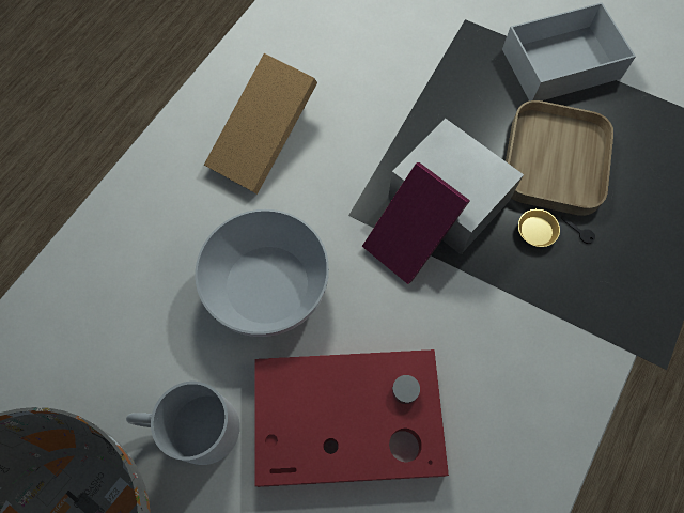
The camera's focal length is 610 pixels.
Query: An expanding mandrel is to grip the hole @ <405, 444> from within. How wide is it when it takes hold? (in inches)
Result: 1.4
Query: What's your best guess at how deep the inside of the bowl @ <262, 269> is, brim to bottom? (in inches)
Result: 2.1
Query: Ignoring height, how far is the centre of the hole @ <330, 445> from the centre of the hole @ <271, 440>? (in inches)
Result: 2.6
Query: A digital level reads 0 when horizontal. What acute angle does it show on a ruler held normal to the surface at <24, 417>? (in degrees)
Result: 6
